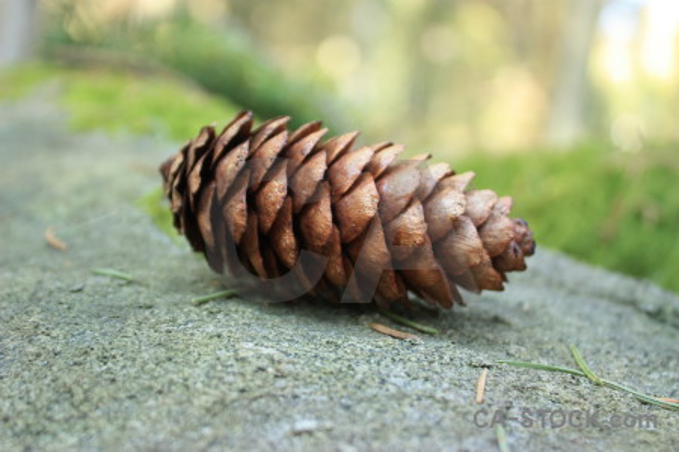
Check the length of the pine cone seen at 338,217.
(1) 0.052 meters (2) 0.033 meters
1
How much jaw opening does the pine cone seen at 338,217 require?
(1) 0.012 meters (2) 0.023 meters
2
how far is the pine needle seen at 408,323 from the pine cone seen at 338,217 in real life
0.018 meters
